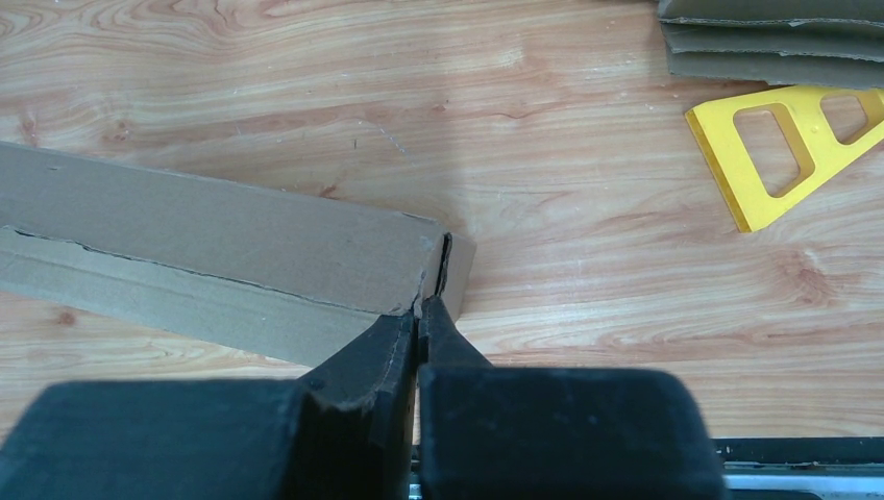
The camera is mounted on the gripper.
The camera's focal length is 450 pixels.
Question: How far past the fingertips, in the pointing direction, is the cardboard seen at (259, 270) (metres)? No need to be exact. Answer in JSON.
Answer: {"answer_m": 0.02}

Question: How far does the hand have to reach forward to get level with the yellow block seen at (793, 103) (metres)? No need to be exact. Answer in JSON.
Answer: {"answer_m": 0.19}

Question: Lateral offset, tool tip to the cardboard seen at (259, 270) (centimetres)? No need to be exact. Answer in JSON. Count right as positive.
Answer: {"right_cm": -6}

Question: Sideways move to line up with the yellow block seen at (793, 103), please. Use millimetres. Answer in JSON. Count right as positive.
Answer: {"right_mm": 246}

